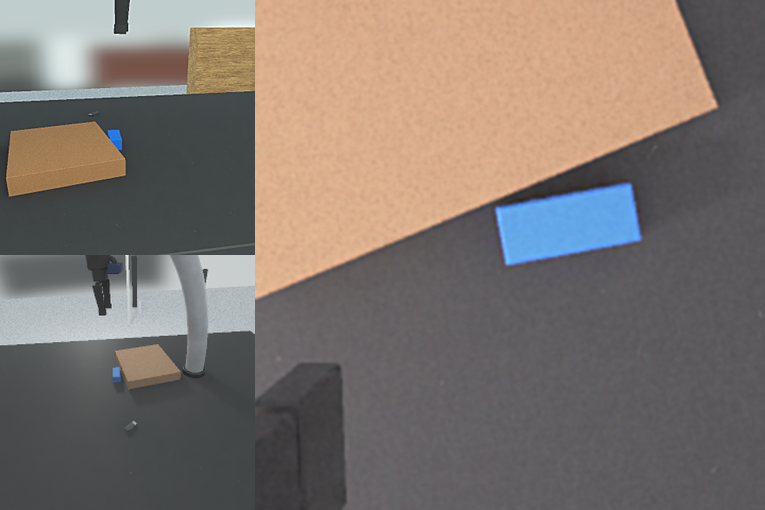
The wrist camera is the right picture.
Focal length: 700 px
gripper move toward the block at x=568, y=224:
0.1 inches right; 0.3 inches up; 9.2 inches forward
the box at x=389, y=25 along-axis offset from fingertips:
8.9 inches
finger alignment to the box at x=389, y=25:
3.2 inches left; 4.1 inches up
